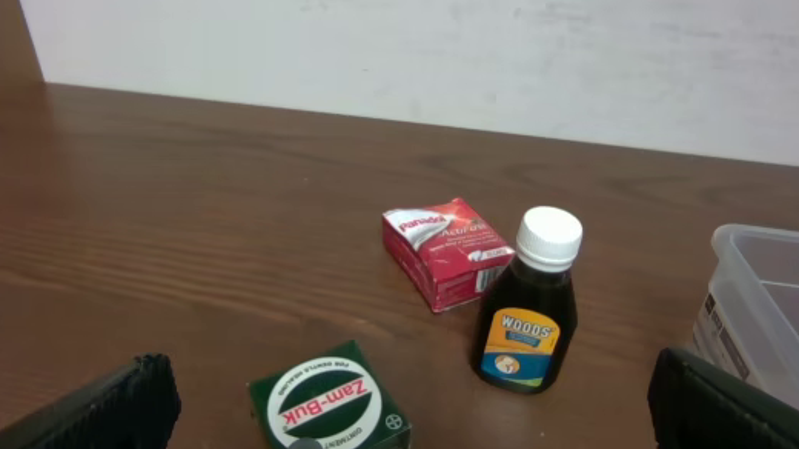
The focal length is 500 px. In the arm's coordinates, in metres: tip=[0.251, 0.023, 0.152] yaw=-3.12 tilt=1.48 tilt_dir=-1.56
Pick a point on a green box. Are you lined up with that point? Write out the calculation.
Green box: pixel (321, 403)
Spot straight below the gripper: below the picture
Gap right in the picture ≈ -0.027 m
Gap up in the picture ≈ 0.094 m
Picture right, in the arm's axes = (cos(yaw), sin(yaw)) = (cos(-3.12), sin(-3.12)) = (-1.000, -0.022)
Picture up, in the arm's axes = (-sin(yaw), cos(yaw)) = (0.022, -1.000)
Move = gap right × picture right + gap up × picture up = -0.027 × (-1.000, -0.022) + 0.094 × (0.022, -1.000) = (0.029, -0.093) m
Target = tip + move = (0.251, 0.023) + (0.029, -0.093) = (0.280, -0.070) m
Distance to move = √(0.029² + (-0.093)²) = 0.097 m
Lined up (within 0.02 m)? 0.097 ≥ 0.02, so no
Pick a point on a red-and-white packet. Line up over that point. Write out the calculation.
Red-and-white packet: pixel (450, 252)
Spot straight below the gripper: below the picture
Gap right in the picture ≈ 0.045 m
Gap up in the picture ≈ 0.211 m
Picture right, in the arm's axes = (cos(yaw), sin(yaw)) = (cos(-3.12), sin(-3.12)) = (-1.000, -0.022)
Picture up, in the arm's axes = (-sin(yaw), cos(yaw)) = (0.022, -1.000)
Move = gap right × picture right + gap up × picture up = 0.045 × (-1.000, -0.022) + 0.211 × (0.022, -1.000) = (-0.040, -0.212) m
Target = tip + move = (0.251, 0.023) + (-0.040, -0.212) = (0.211, -0.189) m
Distance to move = √((-0.040)² + (-0.212)²) = 0.216 m
Lined up before moving (within 0.02 m)? 0.216 ≥ 0.02, so no
